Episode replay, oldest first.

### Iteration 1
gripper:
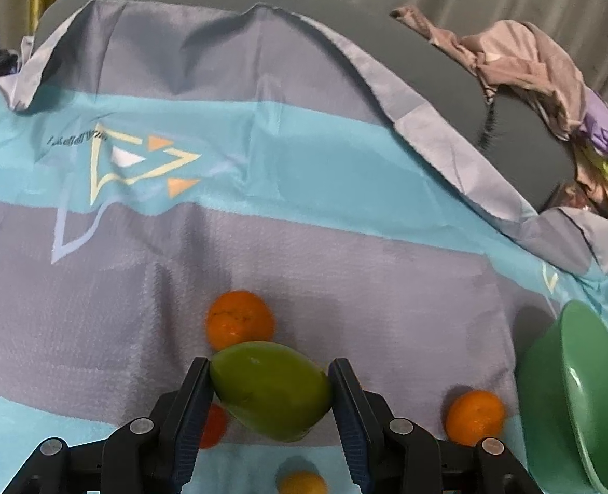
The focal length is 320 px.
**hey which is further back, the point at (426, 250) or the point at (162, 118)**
point at (162, 118)


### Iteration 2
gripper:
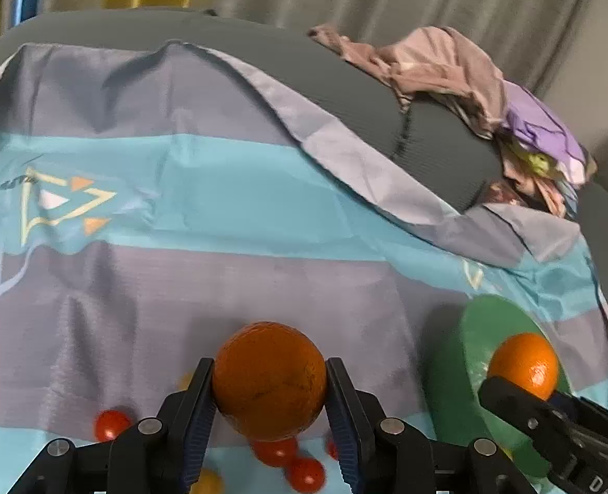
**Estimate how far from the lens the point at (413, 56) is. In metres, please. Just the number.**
0.489

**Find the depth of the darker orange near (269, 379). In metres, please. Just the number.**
0.091

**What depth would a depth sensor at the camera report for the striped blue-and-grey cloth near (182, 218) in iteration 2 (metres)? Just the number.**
0.326

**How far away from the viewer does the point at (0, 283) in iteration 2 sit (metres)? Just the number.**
0.189

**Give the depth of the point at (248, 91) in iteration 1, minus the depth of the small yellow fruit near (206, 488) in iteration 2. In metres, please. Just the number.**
0.247

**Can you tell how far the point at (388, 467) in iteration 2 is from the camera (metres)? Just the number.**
0.062

